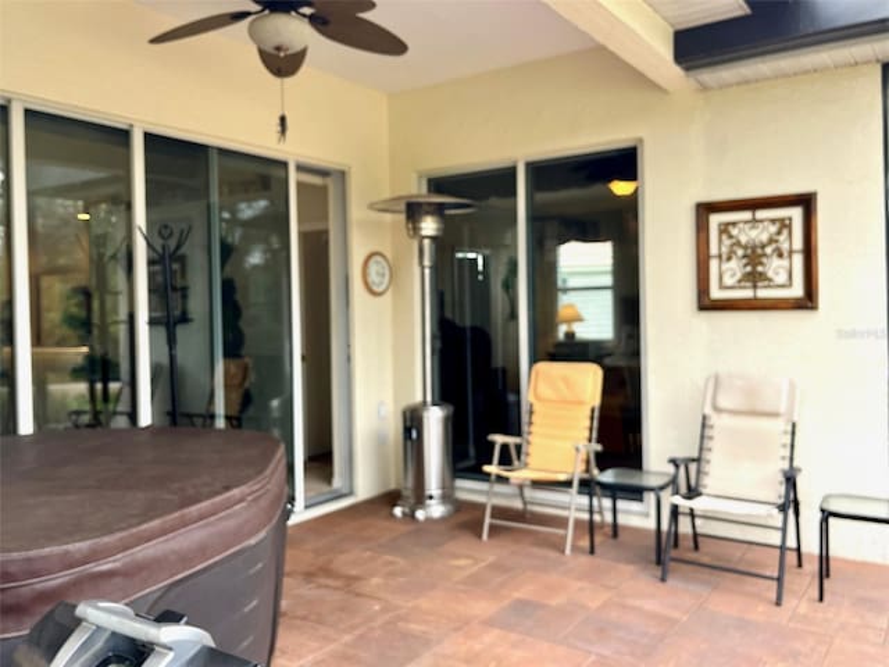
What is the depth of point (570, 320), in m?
4.941
